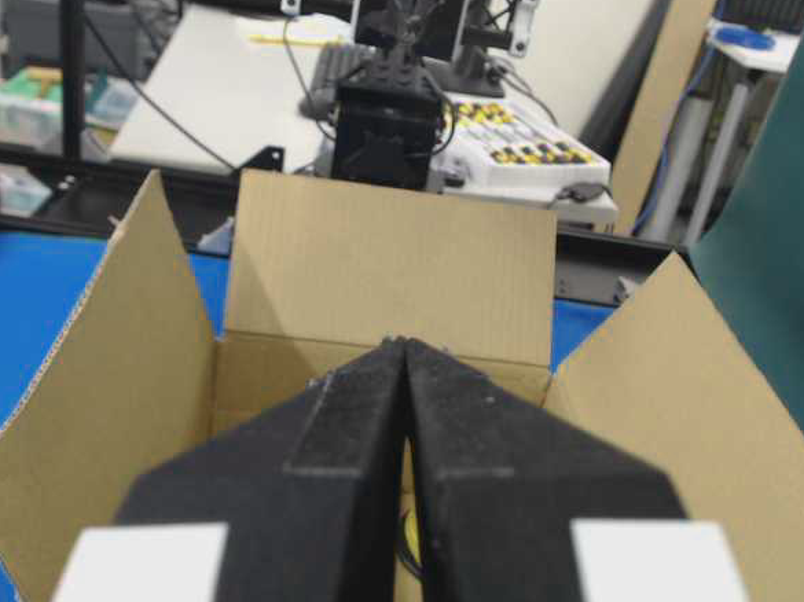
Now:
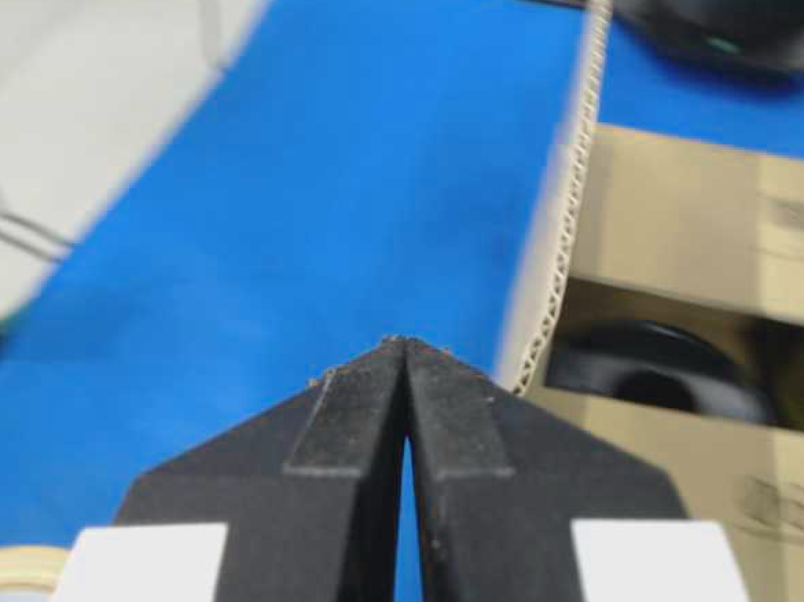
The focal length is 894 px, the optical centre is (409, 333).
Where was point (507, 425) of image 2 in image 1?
on the gripper
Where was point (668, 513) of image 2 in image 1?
on the gripper
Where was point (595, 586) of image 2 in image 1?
on the gripper
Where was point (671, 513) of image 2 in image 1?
on the gripper
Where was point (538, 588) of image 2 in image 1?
on the gripper
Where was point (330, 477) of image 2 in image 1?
on the gripper
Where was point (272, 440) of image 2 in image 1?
on the gripper
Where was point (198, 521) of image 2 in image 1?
on the gripper
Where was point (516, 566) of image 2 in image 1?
on the gripper
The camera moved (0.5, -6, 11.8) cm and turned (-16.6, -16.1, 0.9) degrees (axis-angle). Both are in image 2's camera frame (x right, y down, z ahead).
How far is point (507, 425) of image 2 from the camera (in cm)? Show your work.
Same point in image 1: it moves with the camera, so can't triangulate
Depth ≈ 11.2 cm
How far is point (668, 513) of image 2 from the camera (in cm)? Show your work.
Same point in image 1: it moves with the camera, so can't triangulate
Depth ≈ 8.6 cm
